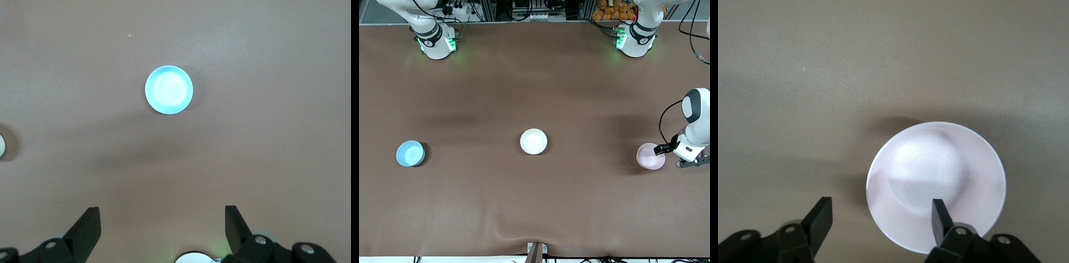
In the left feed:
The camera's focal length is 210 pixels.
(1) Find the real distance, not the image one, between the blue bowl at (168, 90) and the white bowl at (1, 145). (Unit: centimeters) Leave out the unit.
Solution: 51
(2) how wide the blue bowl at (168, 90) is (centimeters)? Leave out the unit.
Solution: 12
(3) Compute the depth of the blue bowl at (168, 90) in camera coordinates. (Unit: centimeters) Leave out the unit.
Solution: 57
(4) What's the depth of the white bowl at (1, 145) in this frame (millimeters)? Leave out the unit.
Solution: 604
